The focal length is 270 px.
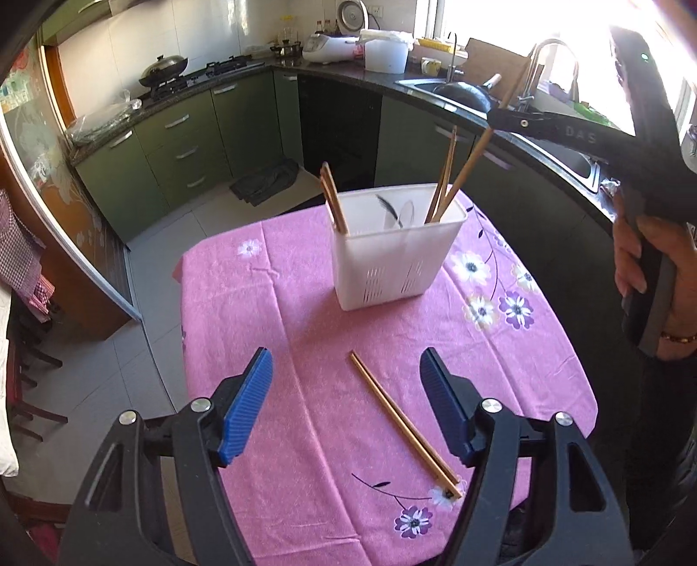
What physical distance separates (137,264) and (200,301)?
1.437 metres

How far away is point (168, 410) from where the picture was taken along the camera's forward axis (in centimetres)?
88.9

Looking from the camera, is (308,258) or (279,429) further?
(308,258)

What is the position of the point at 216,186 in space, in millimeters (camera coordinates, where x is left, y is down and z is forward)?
(901, -696, 1632)

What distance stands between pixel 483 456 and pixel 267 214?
5.337ft

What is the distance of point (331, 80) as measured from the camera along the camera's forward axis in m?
0.943

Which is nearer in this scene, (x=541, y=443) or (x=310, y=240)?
(x=541, y=443)

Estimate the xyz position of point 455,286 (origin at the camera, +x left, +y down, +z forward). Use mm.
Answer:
(-174, 1, 401)

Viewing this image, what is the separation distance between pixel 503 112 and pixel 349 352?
316 mm

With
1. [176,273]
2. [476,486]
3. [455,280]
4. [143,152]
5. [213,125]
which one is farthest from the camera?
[213,125]

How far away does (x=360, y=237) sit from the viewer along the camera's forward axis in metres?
0.242

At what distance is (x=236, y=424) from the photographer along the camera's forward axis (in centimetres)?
7.8

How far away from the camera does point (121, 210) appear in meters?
1.143

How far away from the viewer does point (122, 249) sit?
4.218ft

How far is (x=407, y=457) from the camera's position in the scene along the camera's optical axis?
0.269 m

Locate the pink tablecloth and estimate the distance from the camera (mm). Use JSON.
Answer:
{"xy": [279, 305], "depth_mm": 379}

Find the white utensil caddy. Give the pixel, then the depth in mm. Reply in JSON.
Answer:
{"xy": [394, 257], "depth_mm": 285}

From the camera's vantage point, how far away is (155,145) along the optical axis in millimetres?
1054
